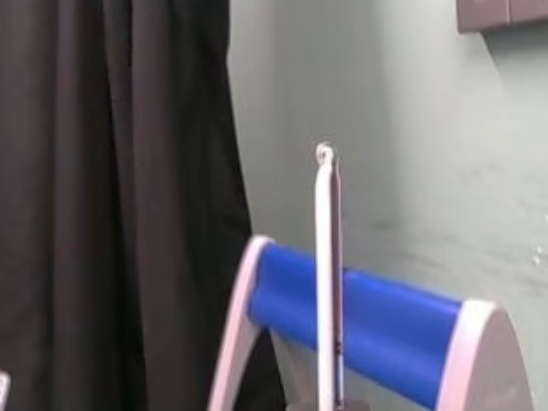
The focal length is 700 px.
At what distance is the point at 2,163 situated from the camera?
120.6 centimetres

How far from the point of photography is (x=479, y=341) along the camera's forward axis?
403 mm

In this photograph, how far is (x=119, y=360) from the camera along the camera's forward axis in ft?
3.893

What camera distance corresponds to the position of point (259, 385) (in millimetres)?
1298

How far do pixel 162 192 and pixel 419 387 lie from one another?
655mm

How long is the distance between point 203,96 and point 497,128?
470 millimetres

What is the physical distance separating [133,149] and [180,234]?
0.149 m

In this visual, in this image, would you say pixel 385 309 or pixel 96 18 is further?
pixel 96 18

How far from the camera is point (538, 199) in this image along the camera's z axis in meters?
0.829

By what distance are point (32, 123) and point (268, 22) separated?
49.0 centimetres

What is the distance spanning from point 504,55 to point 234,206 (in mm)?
505

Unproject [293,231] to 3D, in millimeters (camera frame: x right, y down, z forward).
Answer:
(38, 49, 1360)

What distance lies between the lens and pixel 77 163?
3.718 ft

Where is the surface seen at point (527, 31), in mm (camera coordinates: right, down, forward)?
(302, -208, 816)

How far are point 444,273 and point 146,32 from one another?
0.556 metres

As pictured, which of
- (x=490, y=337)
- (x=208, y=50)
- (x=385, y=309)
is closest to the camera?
(x=490, y=337)

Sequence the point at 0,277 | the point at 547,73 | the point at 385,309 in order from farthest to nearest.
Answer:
the point at 0,277, the point at 547,73, the point at 385,309

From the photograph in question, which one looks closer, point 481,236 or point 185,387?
point 481,236

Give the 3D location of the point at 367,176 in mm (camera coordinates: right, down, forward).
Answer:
(152, -48, 1130)

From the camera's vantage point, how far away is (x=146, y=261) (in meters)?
1.044

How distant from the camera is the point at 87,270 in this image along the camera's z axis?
1147 mm

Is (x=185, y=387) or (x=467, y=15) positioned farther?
(x=185, y=387)

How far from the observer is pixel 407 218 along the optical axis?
3.455 ft
